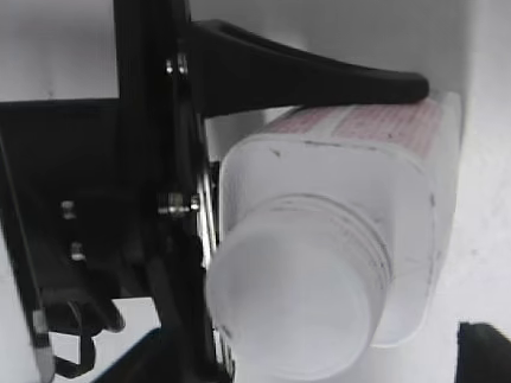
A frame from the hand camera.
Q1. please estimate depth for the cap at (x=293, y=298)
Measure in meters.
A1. 0.12 meters

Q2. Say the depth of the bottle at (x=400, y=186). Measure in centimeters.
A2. 13 centimeters

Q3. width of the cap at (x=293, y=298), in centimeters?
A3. 4 centimeters

